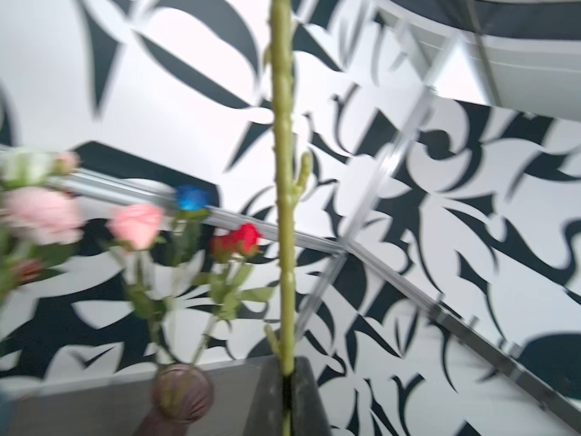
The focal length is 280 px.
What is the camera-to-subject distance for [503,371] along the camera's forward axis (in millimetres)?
595

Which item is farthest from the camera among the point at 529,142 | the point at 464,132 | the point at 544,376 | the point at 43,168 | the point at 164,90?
the point at 464,132

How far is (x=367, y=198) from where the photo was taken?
35.75 inches

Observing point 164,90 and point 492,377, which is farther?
point 492,377

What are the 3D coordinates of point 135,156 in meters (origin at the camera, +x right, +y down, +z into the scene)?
(-0.267, -0.100, 0.468)

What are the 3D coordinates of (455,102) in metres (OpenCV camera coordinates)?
(0.472, -0.311, 0.813)

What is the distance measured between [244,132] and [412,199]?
54.0 cm

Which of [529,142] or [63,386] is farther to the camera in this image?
[529,142]

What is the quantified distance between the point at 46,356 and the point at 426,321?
2.815ft

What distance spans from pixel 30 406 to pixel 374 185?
0.944 meters

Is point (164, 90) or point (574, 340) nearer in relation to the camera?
point (164, 90)

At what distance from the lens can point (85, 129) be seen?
41.2 cm

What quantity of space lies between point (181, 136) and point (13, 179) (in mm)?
242

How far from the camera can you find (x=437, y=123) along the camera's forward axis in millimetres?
836

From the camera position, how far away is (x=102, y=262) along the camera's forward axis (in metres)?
0.511

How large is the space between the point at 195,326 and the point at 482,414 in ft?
2.258

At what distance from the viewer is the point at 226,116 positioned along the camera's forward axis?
52.9cm

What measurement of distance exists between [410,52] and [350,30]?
233mm

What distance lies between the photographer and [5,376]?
1.609 ft

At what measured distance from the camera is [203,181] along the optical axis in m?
0.559

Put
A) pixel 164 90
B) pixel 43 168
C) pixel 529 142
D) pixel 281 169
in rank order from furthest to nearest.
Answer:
pixel 529 142 > pixel 164 90 > pixel 43 168 > pixel 281 169

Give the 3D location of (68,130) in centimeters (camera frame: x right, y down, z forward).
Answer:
(-33.0, -12.2, 40.0)

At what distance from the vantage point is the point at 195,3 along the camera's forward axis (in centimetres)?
42.4
